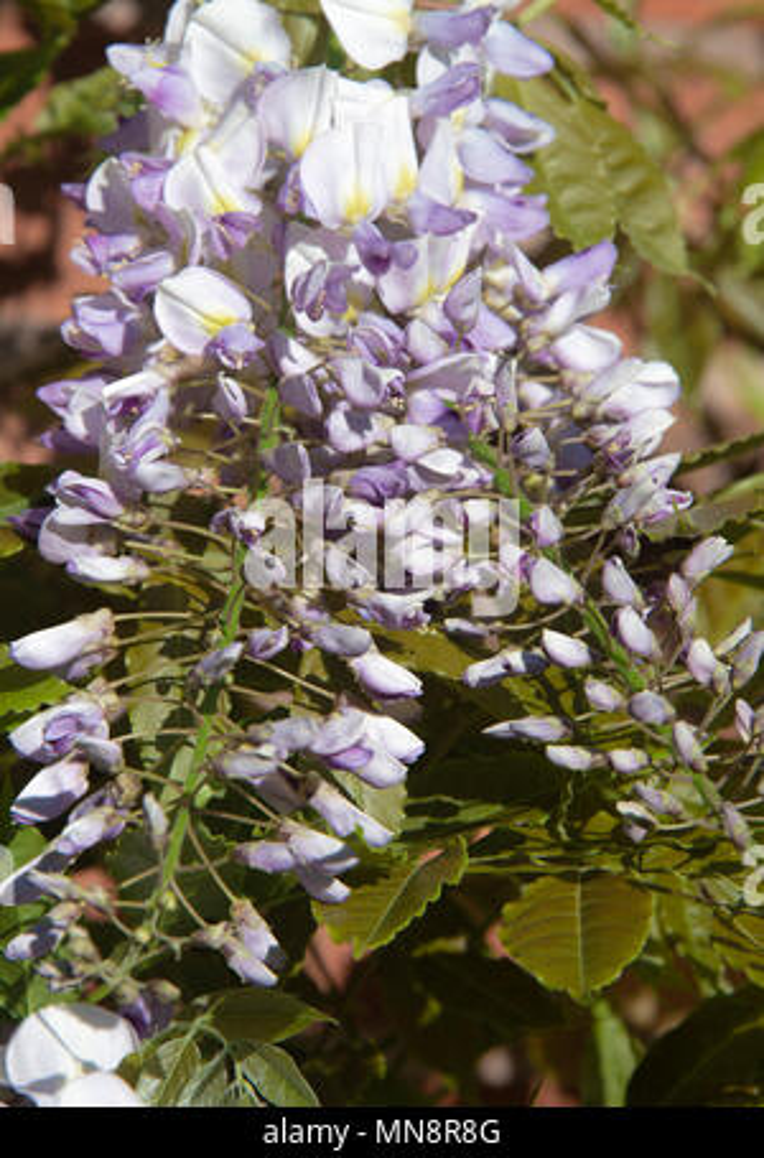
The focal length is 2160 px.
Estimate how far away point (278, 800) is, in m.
0.42
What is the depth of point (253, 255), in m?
0.43
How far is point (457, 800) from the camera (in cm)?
45.4
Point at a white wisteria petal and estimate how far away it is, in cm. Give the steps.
Location: (390, 125)
Edge pixels: (342, 77), (413, 189)
Apparent span = √((413 − 342)² + (189 − 77)²) = 133 px
Real span ≈ 2.6 cm
Distance = focal length × real span / apparent span = 2160 × 2.6 / 133 = 42.2 cm
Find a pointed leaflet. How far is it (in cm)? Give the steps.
Location: (602, 179)
Edge pixels: (515, 82), (681, 273)
Apparent span = √((681 − 515)² + (273 − 82)²) = 253 px
Real span ≈ 6.1 cm
Distance = focal length × real span / apparent span = 2160 × 6.1 / 253 = 52.1 cm
